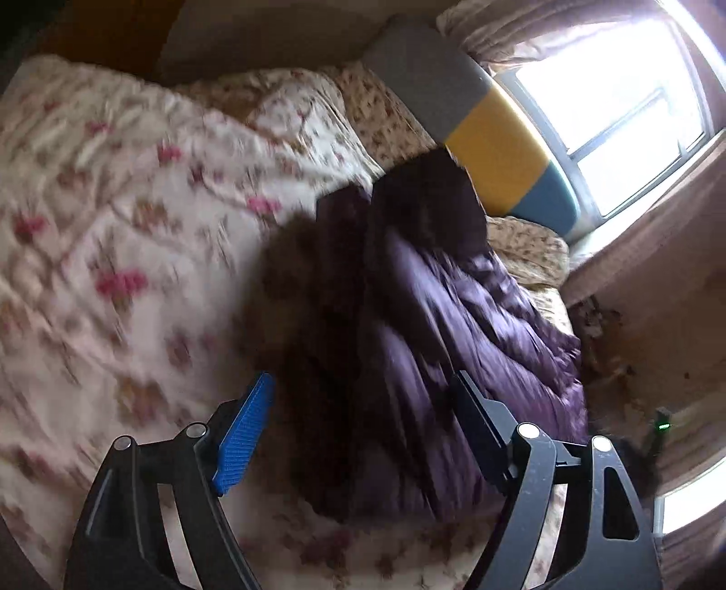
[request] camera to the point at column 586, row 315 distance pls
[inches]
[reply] 56.0
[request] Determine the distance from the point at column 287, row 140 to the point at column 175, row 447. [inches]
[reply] 15.9
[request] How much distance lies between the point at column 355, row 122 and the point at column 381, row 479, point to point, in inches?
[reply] 33.9
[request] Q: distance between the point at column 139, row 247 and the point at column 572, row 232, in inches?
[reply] 70.8
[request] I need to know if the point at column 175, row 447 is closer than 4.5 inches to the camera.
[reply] yep
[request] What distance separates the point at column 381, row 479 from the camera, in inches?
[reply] 3.8
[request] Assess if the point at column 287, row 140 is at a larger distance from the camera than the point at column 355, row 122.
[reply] nope
